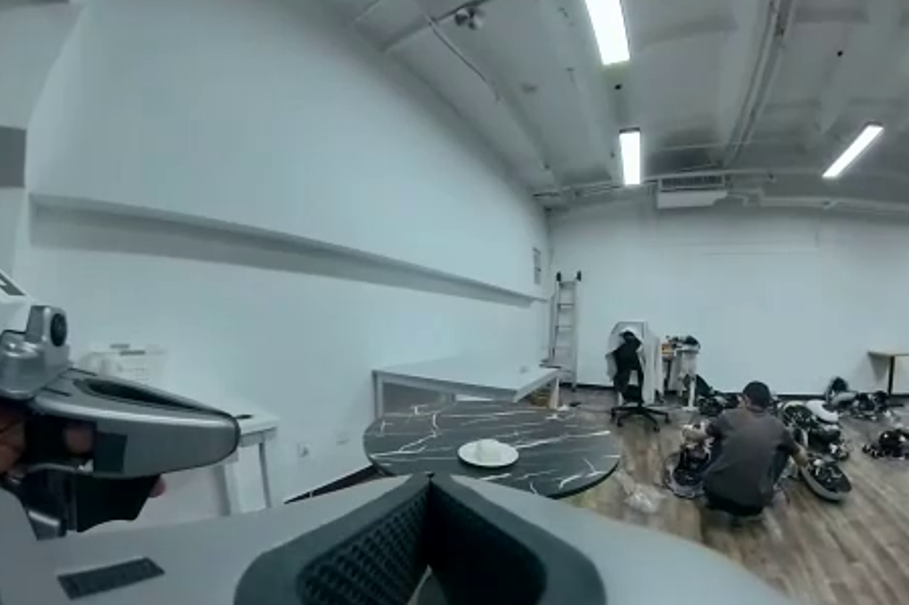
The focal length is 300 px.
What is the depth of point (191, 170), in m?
0.945
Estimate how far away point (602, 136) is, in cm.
300.1
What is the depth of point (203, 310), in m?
1.144
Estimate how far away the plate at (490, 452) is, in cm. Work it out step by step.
Actual span ≈ 15.5 cm
Edge pixels: (458, 454), (517, 454)
Span in pixels = 517 - 458 = 59 px
Distance from the camera = focal length × actual span / span in pixels = 300 × 15.5 / 59 = 78.8 cm
